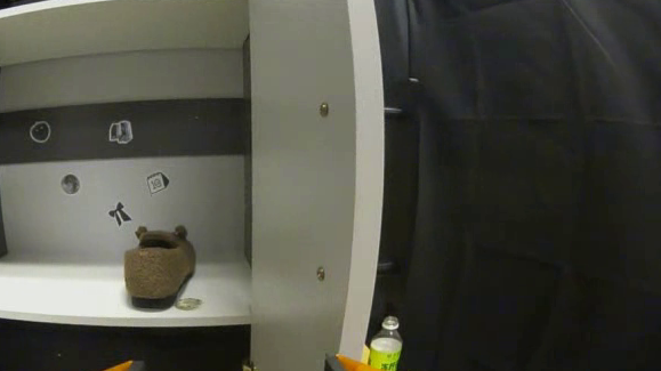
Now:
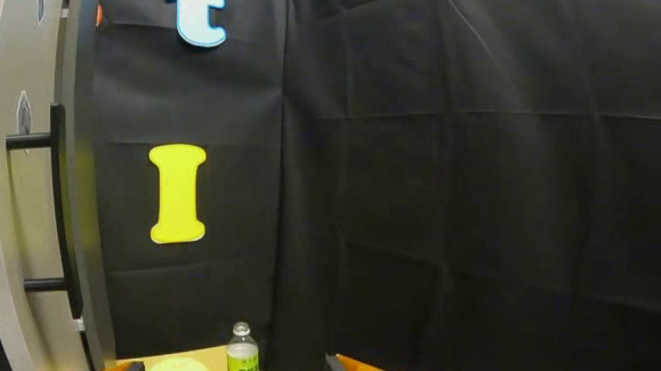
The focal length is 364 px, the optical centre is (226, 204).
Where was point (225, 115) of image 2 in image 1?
hidden
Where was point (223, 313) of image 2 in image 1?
hidden
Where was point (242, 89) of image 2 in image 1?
hidden
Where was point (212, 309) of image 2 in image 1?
hidden
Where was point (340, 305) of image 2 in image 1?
[460, 305]
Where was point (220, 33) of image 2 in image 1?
hidden
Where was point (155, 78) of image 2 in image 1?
hidden
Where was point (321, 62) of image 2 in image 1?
[449, 62]
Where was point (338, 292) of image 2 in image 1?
[459, 293]
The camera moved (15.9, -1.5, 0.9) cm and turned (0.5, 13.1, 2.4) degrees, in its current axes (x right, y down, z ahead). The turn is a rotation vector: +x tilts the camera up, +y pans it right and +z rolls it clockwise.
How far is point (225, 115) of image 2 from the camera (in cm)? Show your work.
In image 1: hidden, so can't triangulate
Depth ≈ 115.8 cm
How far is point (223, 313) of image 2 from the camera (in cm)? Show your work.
In image 1: hidden, so can't triangulate
Depth ≈ 125.5 cm
